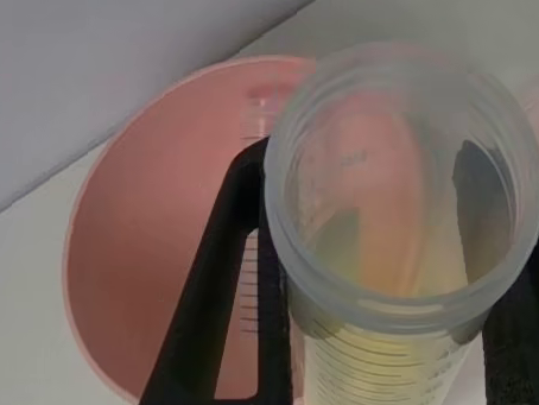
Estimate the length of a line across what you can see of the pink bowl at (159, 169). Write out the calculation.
True size ≈ 13.2 cm
Opposite edges: (80, 349), (231, 60)
Apparent size = √((231 − 80)² + (349 − 60)²) = 326 px
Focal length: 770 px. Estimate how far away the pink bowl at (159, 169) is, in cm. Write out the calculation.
Distance = focal length × true size ÷ apparent size = 770 × 13.2 ÷ 326 = 31.2 cm
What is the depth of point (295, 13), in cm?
42.3
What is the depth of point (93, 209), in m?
0.326
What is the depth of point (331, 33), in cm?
40.6
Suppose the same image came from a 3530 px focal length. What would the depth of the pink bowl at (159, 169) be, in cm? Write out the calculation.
Distance = focal length × true size ÷ apparent size = 3530 × 13.2 ÷ 326 = 142.9 cm
